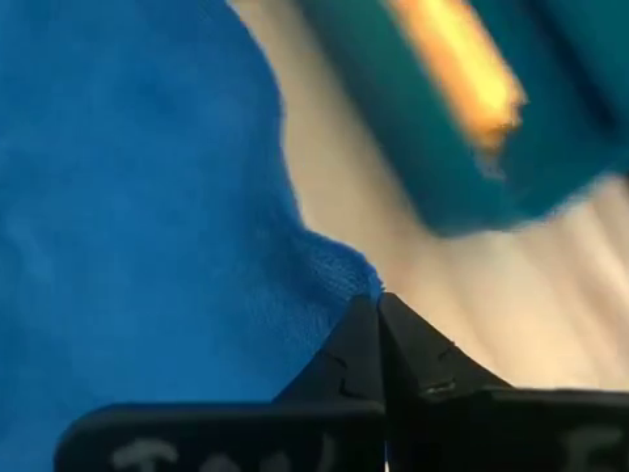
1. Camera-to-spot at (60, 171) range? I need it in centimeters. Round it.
18 centimetres
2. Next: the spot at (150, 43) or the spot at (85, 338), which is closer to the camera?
the spot at (85, 338)
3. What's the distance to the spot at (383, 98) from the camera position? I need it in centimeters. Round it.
21 centimetres
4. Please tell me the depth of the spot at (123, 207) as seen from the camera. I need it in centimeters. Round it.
18 centimetres
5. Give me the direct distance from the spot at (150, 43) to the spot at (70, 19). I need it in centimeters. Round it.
4 centimetres
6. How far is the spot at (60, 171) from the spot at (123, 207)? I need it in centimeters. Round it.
3 centimetres
